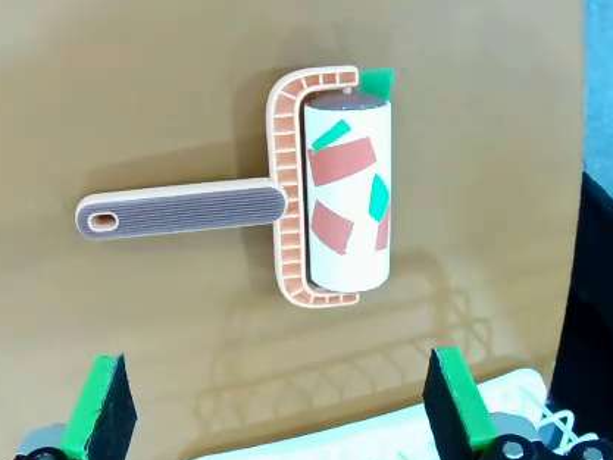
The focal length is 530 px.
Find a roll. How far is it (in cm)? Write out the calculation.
Position in the image: (349, 138)
Opposite edges: (306, 191), (390, 191)
Size in pixels = 390 - 306 = 84 px
Physical size ~ 4.4 cm
Distance = focal length * physical size / size in pixels = 530 * 4.4 / 84 = 27.8 cm
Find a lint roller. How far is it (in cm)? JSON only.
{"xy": [322, 197], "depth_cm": 27.4}
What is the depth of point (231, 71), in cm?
28.0
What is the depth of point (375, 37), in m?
0.289
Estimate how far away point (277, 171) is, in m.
0.277
